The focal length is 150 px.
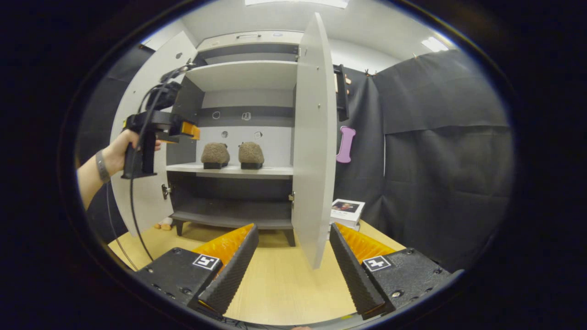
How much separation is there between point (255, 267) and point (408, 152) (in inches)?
42.94

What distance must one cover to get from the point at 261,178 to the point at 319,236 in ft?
1.66

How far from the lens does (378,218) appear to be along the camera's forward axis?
1030mm

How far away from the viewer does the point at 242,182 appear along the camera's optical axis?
0.66m

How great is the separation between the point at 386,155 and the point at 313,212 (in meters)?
1.01

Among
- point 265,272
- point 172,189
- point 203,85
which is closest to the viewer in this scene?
point 265,272

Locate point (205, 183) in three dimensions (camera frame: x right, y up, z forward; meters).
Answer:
(-0.438, -0.082, 0.629)

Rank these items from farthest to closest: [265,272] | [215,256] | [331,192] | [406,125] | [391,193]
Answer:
[391,193], [406,125], [265,272], [331,192], [215,256]

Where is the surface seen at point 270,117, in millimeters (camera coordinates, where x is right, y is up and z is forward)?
(-117, 288, 675)

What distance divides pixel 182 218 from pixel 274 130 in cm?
59.3

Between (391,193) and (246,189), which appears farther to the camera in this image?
(391,193)

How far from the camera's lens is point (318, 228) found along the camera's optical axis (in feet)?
0.67

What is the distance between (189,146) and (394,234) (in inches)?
57.33

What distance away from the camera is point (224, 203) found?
55.7 centimetres

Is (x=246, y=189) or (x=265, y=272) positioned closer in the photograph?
(x=265, y=272)

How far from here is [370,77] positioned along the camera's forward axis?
932 mm

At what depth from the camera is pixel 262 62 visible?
0.40 metres

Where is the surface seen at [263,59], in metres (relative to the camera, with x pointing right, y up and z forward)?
(-0.144, 0.594, 0.501)

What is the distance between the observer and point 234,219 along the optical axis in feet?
1.38

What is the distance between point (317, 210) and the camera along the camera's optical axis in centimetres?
21.7

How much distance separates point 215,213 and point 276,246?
0.25 m

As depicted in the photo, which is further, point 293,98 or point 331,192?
point 293,98

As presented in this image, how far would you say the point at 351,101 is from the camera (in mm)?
947
